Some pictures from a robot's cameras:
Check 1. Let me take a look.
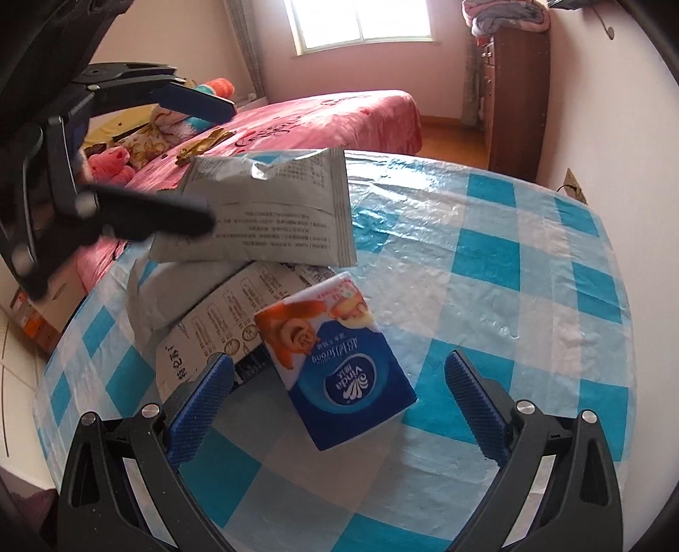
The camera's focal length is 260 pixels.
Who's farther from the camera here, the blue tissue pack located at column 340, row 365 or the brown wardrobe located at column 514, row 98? brown wardrobe
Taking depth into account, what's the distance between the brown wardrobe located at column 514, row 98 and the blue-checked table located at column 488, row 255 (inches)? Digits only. 54.0
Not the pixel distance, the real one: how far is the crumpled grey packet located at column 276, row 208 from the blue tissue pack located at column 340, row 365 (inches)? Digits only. 3.9
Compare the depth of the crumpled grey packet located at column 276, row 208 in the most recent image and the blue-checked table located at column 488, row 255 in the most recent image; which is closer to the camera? crumpled grey packet
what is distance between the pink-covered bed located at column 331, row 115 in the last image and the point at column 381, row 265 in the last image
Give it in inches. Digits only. 36.9
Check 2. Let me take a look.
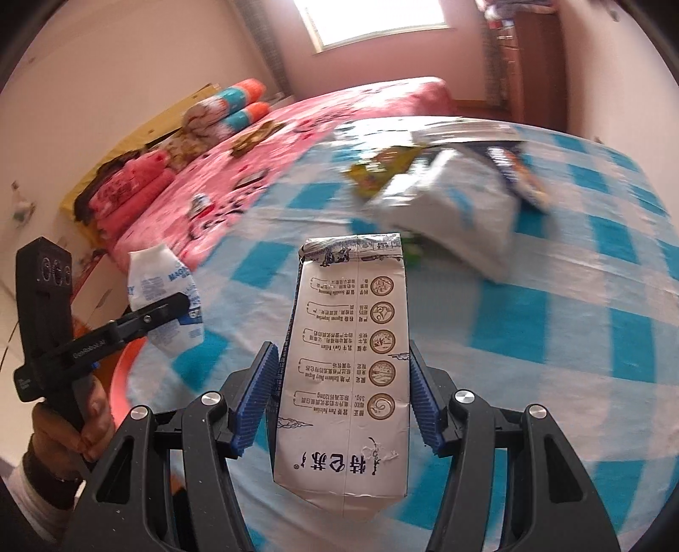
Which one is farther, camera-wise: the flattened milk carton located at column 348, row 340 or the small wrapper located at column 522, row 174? small wrapper
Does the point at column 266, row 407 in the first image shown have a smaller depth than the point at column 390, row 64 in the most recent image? Yep.
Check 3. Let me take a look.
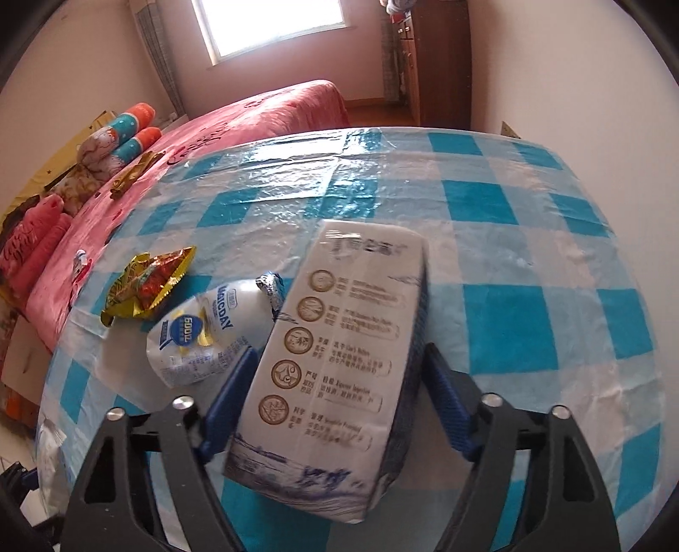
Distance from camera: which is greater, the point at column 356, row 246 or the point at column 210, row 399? point at column 356, row 246
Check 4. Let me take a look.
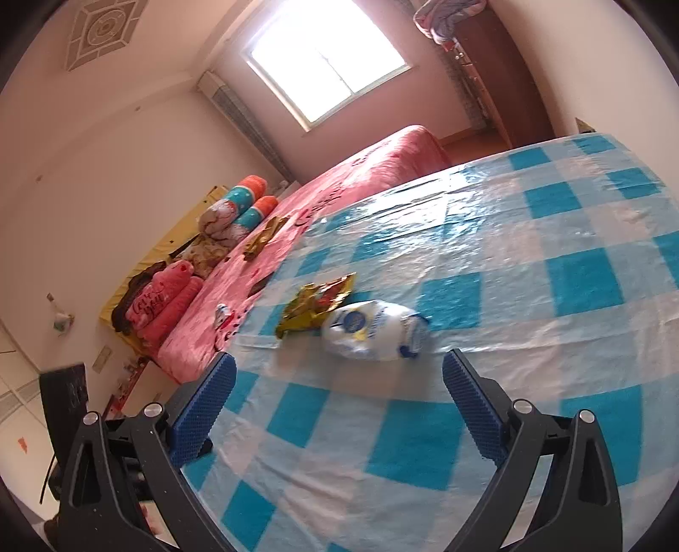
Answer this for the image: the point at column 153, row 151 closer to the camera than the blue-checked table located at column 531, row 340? Nope.
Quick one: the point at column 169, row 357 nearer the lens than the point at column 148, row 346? Yep.
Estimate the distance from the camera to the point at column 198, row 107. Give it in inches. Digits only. 95.2
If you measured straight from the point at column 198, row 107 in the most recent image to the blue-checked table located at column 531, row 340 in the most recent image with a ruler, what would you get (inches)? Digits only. 148.0
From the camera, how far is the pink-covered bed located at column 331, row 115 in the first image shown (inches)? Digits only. 34.6
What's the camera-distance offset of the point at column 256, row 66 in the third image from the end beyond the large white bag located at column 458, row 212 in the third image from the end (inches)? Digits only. 81.5
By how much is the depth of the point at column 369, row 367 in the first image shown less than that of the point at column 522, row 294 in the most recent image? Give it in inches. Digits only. 1.7
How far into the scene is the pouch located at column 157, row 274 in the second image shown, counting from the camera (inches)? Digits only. 6.6
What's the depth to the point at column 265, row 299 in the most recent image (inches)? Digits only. 16.3
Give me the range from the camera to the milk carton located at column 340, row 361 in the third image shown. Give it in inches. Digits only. 3.5
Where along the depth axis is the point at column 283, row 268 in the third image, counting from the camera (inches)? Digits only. 6.8
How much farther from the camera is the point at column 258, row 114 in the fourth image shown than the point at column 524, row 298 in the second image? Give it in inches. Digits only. 98.2
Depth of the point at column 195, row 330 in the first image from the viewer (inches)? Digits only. 5.8
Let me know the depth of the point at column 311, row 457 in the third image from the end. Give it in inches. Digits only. 3.3
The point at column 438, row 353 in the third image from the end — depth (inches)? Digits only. 5.9
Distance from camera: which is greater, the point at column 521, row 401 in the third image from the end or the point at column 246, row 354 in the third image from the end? point at column 246, row 354 in the third image from the end
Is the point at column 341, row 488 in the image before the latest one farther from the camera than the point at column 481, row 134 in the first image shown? Nope.
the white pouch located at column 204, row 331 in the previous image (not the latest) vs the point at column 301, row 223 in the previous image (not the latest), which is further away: point at column 301, row 223 in the previous image (not the latest)
